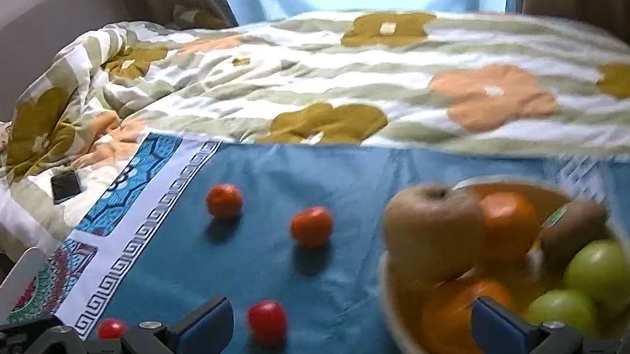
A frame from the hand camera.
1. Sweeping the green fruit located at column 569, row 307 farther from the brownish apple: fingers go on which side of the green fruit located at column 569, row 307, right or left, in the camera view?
left
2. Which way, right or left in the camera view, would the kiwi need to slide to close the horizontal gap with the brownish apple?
left
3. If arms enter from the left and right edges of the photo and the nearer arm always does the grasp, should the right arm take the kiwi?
yes
